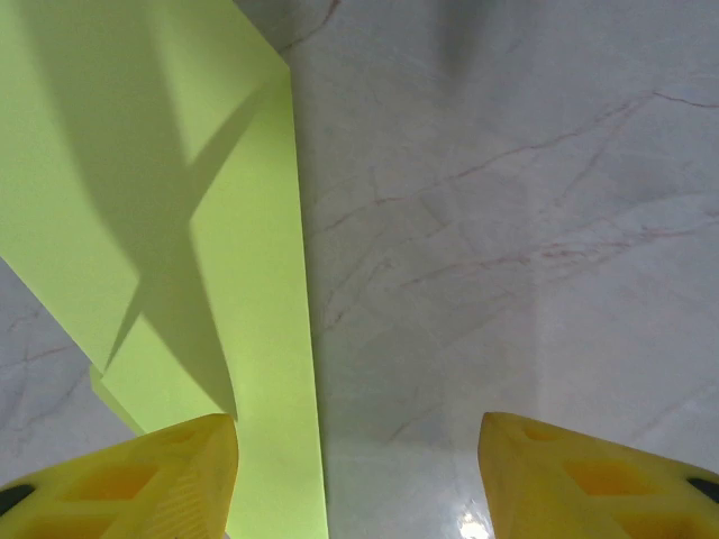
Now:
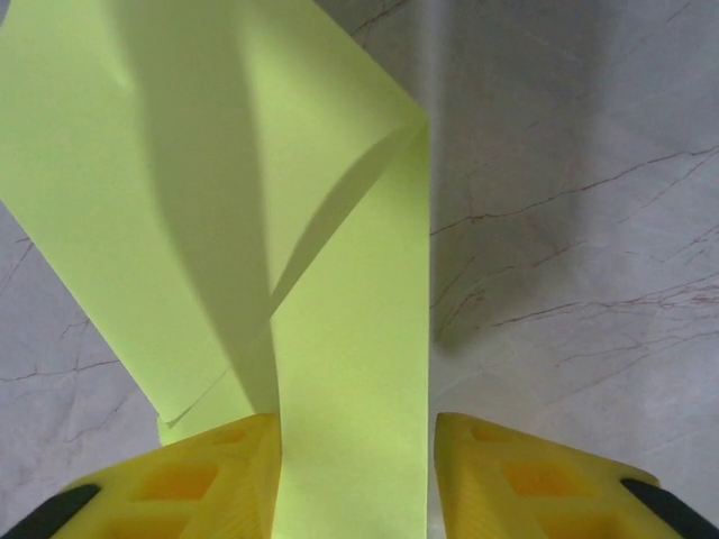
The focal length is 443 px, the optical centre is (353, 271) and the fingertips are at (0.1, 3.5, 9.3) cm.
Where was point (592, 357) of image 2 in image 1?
[476, 305]
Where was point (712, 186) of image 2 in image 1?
[549, 170]
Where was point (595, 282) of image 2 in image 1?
[473, 247]
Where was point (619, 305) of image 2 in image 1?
[492, 264]
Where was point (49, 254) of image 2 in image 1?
out of view
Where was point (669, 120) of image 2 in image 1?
[515, 123]
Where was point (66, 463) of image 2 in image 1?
[16, 451]
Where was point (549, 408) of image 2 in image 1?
[446, 349]
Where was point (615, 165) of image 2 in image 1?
[481, 157]
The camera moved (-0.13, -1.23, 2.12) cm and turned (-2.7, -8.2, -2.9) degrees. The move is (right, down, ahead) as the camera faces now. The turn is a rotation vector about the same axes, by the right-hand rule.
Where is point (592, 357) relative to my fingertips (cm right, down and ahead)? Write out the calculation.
In image 1: (476, 305)
Lens distortion: small
With the camera's turn undone = (476, 305) rotated by (2.7, 8.2, 2.9) degrees = (546, 293)
Disparity in y = 293 - 357 = -64 px
Pixels from centre = 293 - 271 = 22 px
Depth = (focal length * move down - pixels from centre * move ahead) / disparity = (443 * (-1.23) - 22 * 2.12) / (-64) = (-544.89 - 46.64) / (-64) = -591.53 / (-64) = 9.2 cm
Right of the camera = (x - centre x) * depth / focal length = (592 - 353) * 9.2 / 443 = 5.0 cm
Down from the camera = (y - centre y) * depth / focal length = (357 - 271) * 9.2 / 443 = 1.8 cm
Offset = (right, down, depth) - fingertips = (5.0, 1.8, 9.2) - (0.1, 3.5, 9.3) = (4.9, -1.7, -0.1) cm
Would closing now pinch that exact spot? maybe
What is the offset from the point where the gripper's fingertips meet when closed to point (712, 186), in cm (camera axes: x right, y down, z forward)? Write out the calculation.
In image 1: (549, 170)
Lens distortion: small
With the camera's turn undone = (549, 170) rotated by (2.7, 8.2, 2.9) degrees = (640, 151)
Disparity in x = 640 - 712 = -72 px
Pixels from centre = 640 - 353 = 287 px
Depth = (focal length * move right - pixels from centre * move ahead) / disparity = (443 * (-0.13) - 287 * 2.12) / (-72) = (-57.59 - 608.44) / (-72) = -666.03 / (-72) = 9.3 cm
Right of the camera = (x - centre x) * depth / focal length = (712 - 353) * 9.3 / 443 = 7.5 cm
Down from the camera = (y - centre y) * depth / focal length = (186 - 271) * 9.3 / 443 = -1.8 cm
Offset = (right, down, depth) - fingertips = (7.5, -1.8, 9.3) - (0.1, 3.5, 9.3) = (7.4, -5.3, 0.0) cm
Would closing now pinch that exact spot? no
